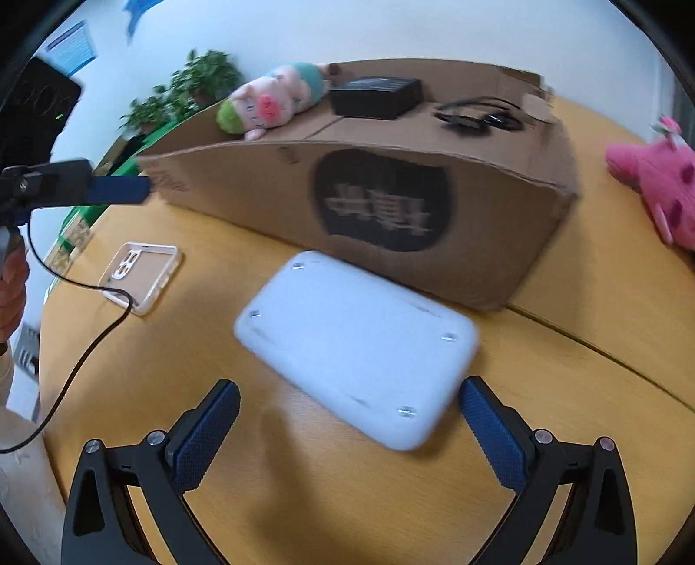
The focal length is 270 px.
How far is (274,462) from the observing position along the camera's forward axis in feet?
0.38

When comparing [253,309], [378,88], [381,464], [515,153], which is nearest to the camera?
[381,464]

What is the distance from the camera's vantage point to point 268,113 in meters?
0.29

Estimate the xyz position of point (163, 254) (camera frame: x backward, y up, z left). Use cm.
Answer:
(-23.6, 5.0, 19.9)

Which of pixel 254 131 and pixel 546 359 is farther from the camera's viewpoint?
pixel 254 131

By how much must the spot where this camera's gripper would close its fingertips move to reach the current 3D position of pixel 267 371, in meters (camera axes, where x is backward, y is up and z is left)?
(-0.015, -0.004, 0.047)

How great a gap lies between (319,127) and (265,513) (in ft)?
1.33

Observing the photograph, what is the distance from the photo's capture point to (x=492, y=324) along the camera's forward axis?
13.3 centimetres

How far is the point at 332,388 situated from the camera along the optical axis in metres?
0.11

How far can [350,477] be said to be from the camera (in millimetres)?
106

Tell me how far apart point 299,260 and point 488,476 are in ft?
0.51

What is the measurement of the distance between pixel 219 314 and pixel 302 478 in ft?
0.40

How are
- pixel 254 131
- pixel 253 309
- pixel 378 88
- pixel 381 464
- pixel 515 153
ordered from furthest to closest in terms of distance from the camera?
1. pixel 254 131
2. pixel 378 88
3. pixel 515 153
4. pixel 253 309
5. pixel 381 464

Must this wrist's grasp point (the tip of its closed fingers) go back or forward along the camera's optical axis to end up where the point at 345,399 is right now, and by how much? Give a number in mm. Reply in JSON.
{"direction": "back", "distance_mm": 24}

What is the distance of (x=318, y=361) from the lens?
0.379ft

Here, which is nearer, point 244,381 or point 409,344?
point 409,344

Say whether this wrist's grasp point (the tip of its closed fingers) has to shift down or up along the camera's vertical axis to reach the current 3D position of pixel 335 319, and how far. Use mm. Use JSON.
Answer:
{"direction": "up", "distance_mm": 28}

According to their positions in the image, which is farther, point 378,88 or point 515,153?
point 378,88

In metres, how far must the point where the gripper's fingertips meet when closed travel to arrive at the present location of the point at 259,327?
0.05

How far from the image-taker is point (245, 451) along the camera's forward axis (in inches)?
4.73

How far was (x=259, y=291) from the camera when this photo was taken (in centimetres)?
17.8

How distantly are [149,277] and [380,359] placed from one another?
0.25 meters

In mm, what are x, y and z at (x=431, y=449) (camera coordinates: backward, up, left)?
(-107, -69, -39)

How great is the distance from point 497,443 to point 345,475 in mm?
72

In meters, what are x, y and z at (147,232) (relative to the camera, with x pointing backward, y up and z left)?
(-0.282, 0.093, 0.275)

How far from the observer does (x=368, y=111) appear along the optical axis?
281 millimetres

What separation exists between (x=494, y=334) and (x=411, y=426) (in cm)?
7.2
